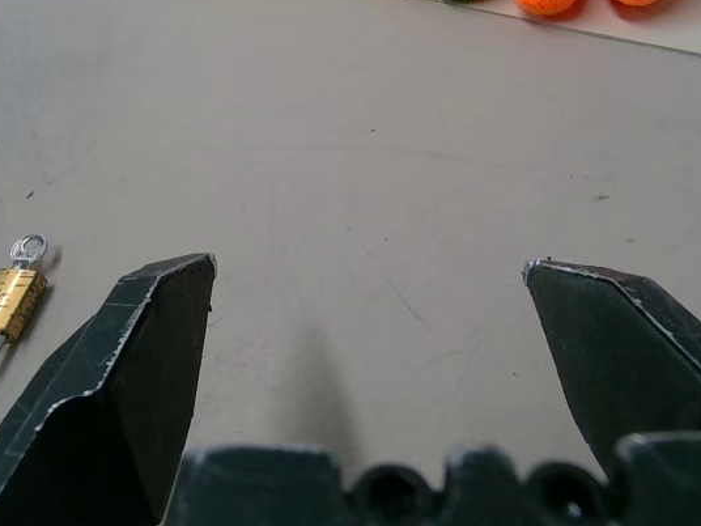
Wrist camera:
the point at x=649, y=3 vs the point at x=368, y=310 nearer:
The point at x=368, y=310
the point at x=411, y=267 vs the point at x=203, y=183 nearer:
The point at x=411, y=267
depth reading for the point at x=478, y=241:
0.17 meters
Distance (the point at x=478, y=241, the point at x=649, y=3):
0.15 meters
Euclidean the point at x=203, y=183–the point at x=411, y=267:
0.10 meters
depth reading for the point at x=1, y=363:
0.16 meters
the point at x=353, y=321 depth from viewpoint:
0.15 meters
